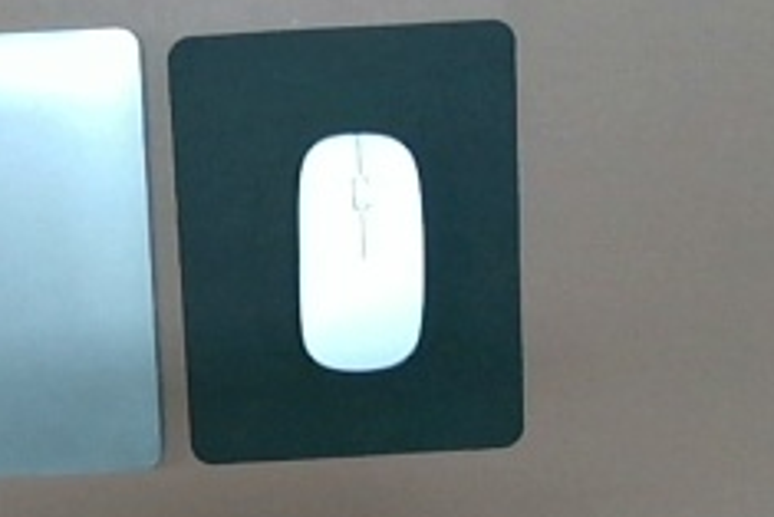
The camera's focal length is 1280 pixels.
**Where along the depth axis is the white mouse, counting from the camera? In centimetres, please. Tell me briefly.**
Relative to the camera, the white mouse sits at a depth of 60.6 centimeters.

**Determine whether the white mouse is wider than 4 centimeters. (yes/no)**
Yes

**Check the length of the white mouse. In centimetres, please. Tell me briefly.**
In real life, the white mouse is about 11.2 centimeters long.

